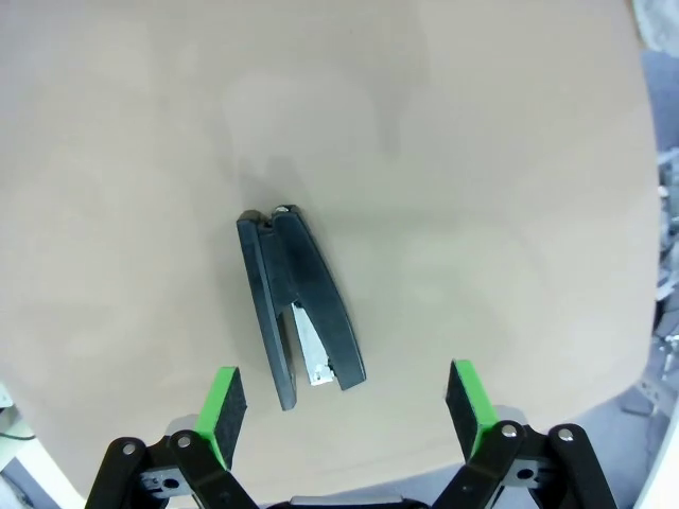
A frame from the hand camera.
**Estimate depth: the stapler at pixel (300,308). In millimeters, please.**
~212 mm

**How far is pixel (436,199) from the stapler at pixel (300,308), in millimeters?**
~100 mm

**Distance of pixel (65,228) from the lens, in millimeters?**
~208 mm

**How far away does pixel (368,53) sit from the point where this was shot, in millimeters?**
~193 mm

